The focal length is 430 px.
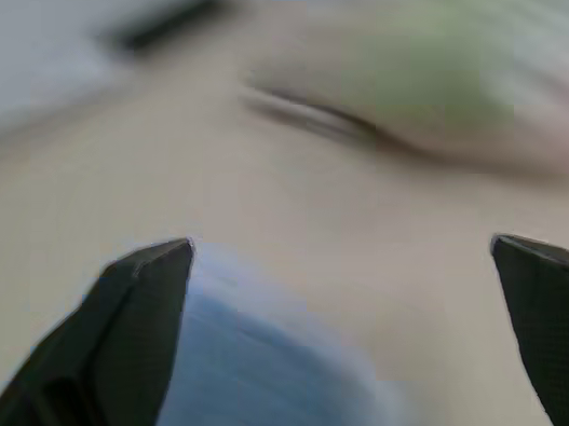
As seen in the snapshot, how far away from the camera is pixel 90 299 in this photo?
0.069 m

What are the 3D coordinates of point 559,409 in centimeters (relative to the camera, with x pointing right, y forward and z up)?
(4.8, 7.1, -3.5)

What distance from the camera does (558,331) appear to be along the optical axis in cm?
7.1

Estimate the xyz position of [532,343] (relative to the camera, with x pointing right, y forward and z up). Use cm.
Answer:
(4.9, 8.0, -2.6)

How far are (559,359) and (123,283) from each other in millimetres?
76

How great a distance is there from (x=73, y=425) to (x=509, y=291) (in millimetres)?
86

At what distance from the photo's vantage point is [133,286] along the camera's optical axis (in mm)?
70

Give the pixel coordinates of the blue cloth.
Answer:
(274, 398)

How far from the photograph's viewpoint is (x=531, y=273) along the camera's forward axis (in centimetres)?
8.1

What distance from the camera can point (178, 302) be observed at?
0.091 m

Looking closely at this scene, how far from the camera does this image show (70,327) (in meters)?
0.063

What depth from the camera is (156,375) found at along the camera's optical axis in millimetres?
76

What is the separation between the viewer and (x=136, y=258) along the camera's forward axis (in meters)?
0.080
